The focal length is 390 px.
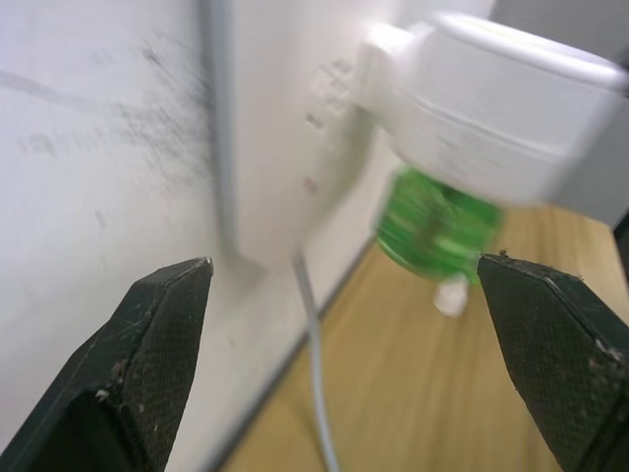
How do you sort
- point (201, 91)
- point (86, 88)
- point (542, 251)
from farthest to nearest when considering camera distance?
point (542, 251), point (201, 91), point (86, 88)

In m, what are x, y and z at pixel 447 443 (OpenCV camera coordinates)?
(0.099, 0.151, 0.273)

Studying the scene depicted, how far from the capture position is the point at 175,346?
0.076 m

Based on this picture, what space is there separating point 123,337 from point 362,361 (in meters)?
0.281

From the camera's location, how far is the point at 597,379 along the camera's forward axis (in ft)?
0.200

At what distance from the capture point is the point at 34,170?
87 mm

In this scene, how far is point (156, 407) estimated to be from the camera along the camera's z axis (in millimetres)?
68

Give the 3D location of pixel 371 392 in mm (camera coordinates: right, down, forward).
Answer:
(49, 123, 298)

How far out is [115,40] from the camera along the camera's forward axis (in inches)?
3.48

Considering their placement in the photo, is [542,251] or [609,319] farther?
[542,251]

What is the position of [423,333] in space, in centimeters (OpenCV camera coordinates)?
(10.3, 9.1, 35.1)

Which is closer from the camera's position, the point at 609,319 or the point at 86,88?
the point at 609,319

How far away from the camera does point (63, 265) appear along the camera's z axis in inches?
4.05

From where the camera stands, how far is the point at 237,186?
114 mm

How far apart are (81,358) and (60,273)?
51mm

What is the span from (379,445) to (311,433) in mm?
49

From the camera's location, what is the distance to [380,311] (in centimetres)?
36.7

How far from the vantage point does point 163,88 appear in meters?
0.103

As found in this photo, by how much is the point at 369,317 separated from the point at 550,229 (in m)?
0.328

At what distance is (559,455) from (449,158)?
0.245 feet

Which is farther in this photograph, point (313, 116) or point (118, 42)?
point (313, 116)

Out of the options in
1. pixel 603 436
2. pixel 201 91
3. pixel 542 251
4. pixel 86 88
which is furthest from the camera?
pixel 542 251
